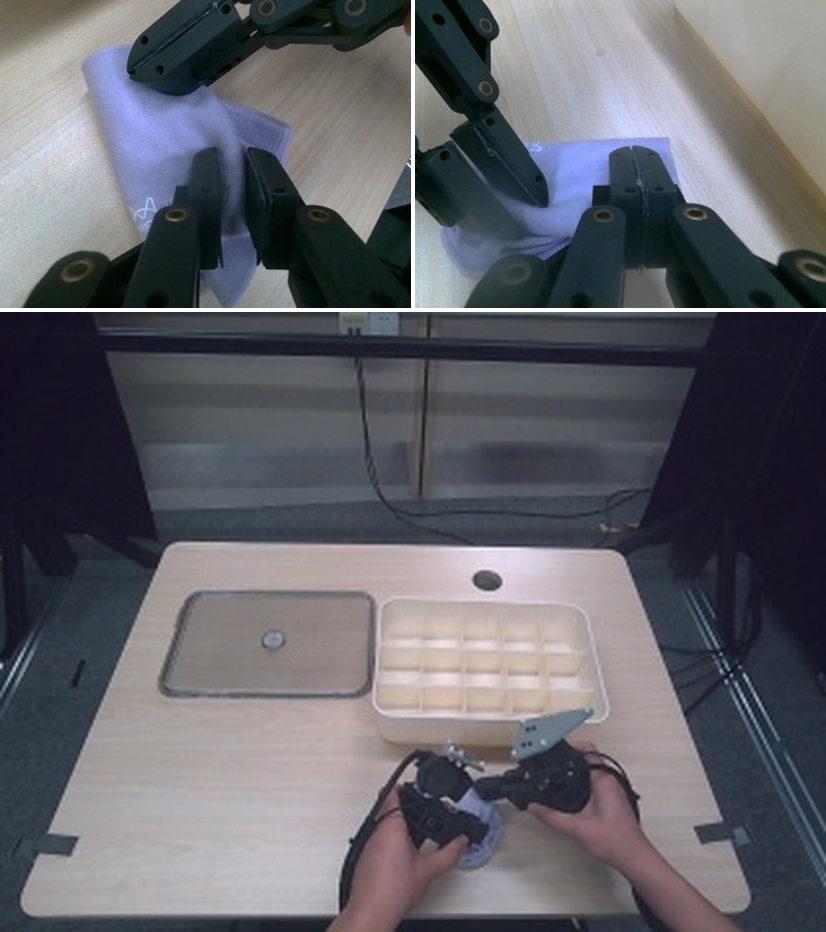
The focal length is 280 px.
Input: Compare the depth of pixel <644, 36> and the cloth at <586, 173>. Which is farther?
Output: Farther: pixel <644, 36>
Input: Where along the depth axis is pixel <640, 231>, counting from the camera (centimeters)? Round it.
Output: Looks like 7 centimeters.
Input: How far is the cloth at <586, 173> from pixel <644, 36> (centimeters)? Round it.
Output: Just about 12 centimeters.
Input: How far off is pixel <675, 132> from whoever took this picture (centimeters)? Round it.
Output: It's 14 centimeters away.
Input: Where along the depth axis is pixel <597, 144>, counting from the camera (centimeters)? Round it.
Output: Depth: 11 centimeters.
